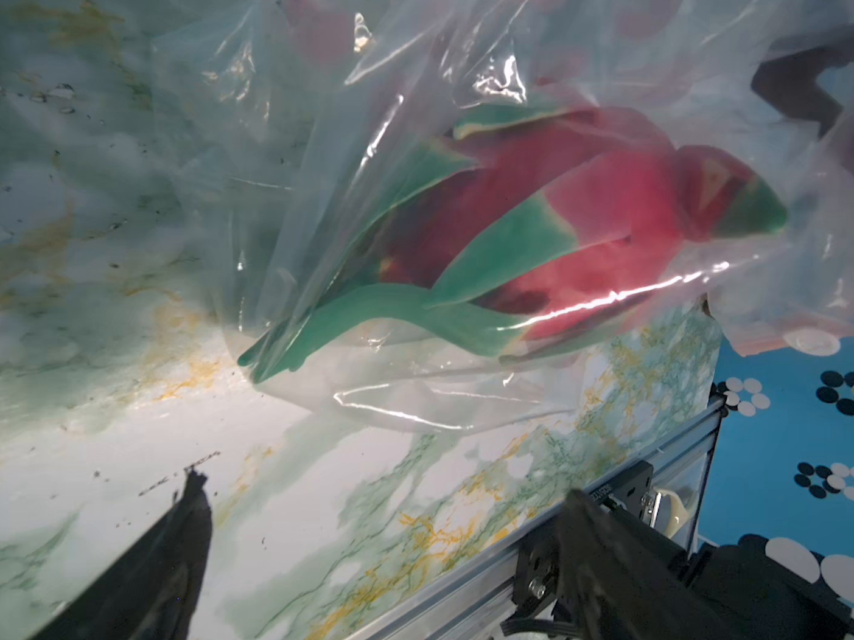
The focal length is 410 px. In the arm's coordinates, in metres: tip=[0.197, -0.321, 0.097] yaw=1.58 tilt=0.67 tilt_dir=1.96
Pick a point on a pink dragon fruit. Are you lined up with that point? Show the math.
Pink dragon fruit: pixel (598, 227)
Going straight down, the gripper lands at: (253, 376)
Error right in the image ≈ 0.078 m
Error up in the image ≈ 0.056 m
Image right, in the arm's axes = (cos(yaw), sin(yaw)) = (cos(1.58), sin(1.58)) = (-0.009, 1.000)
Image up, in the arm's axes = (-sin(yaw), cos(yaw)) = (-1.000, -0.009)
Move = error right · image right + error up · image up = 0.078 · (-0.009, 1.000) + 0.056 · (-1.000, -0.009) = (-0.057, 0.077) m
Target = tip + move = (0.197, -0.321) + (-0.057, 0.077) = (0.140, -0.244) m
Distance to move = √((-0.057)² + 0.077²) = 0.096 m
Lined up (within 0.02 m)? 0.096 ≥ 0.02, so no
